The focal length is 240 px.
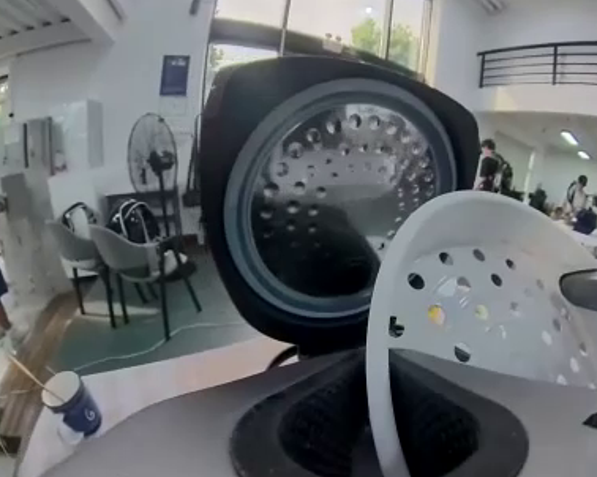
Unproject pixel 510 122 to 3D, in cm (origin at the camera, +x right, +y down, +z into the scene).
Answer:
(426.7, -251.6, 341.0)

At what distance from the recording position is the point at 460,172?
0.203 m

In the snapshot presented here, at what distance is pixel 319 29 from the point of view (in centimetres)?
272.8

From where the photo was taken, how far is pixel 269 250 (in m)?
0.204

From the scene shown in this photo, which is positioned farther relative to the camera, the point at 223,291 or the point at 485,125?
the point at 485,125

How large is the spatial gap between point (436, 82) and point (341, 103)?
4.663 m

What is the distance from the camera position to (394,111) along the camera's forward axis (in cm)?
16.9

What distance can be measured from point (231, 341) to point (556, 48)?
5897mm

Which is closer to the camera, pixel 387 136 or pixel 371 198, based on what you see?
pixel 387 136

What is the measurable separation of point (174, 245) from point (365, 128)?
1571 mm

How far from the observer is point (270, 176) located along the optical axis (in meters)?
0.176

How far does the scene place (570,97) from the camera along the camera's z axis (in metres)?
1.830

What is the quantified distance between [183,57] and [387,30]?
10.054 ft

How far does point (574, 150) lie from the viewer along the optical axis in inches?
118.62

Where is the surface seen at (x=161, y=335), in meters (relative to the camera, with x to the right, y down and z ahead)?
(-0.916, 0.620, 1.505)

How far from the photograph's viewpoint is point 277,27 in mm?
2574

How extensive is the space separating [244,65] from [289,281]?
172mm

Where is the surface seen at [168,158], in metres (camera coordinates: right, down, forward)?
(-1.131, -0.657, 1.984)

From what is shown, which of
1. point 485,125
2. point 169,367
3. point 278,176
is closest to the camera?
point 278,176

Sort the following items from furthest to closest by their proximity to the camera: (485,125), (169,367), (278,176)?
(485,125) → (169,367) → (278,176)

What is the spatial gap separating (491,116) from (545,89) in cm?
132.8

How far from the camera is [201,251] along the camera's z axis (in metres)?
2.733

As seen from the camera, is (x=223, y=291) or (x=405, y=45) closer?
(x=223, y=291)
